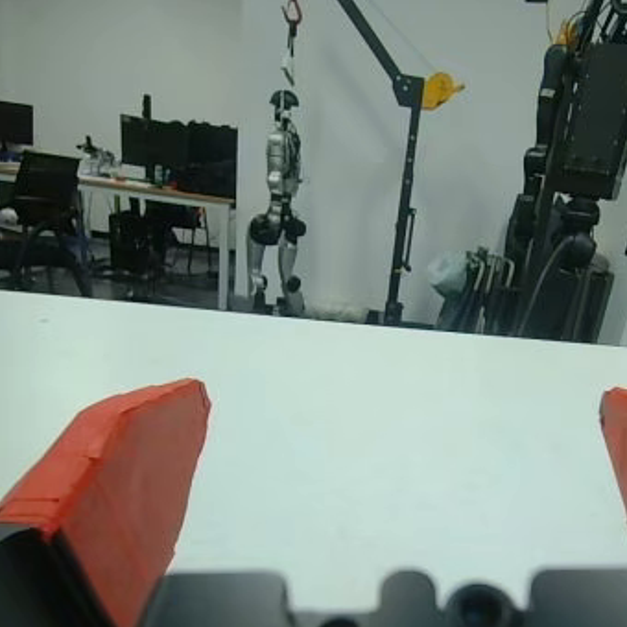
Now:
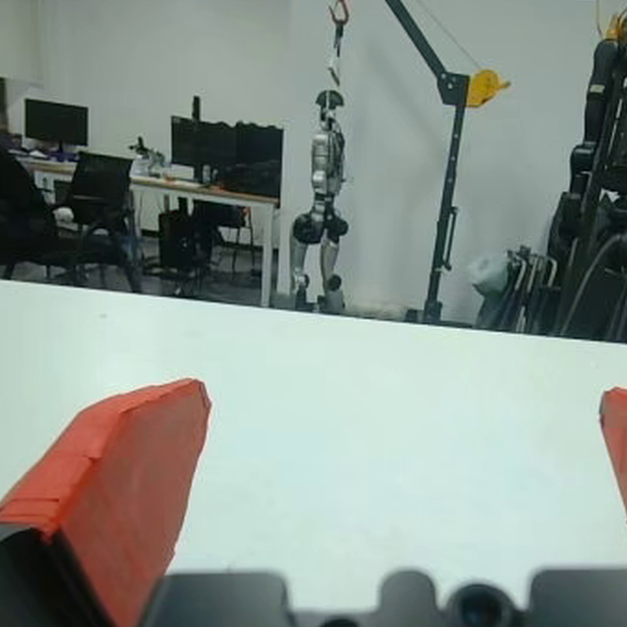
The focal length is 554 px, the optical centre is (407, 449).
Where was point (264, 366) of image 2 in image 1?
[226, 368]
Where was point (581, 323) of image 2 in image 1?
[537, 323]
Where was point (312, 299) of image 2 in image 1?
[271, 301]
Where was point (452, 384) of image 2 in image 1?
[415, 384]
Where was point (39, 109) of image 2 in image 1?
out of view
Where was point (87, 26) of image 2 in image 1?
[30, 23]
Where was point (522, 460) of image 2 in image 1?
[486, 456]
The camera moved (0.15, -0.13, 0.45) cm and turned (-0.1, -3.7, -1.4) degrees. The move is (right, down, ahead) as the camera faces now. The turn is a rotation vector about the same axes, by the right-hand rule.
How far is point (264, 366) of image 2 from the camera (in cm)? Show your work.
Match in image 1: (226, 368)
Lens distortion: small
With the camera's turn undone = (226, 368) rotated by (0.1, 3.7, 1.4) degrees = (267, 365)
Disparity in x = 267 − 264 = 3 px, too small to triangulate
Depth by eye ≈ 46.5 cm
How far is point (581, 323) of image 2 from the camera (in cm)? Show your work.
Match in image 1: (537, 323)
Lens distortion: small
With the camera's turn undone = (537, 323) rotated by (0.1, 3.7, 1.4) degrees = (579, 323)
Disparity in x = 579 − 581 = -2 px, too small to triangulate
Depth by eye ≈ 189.6 cm
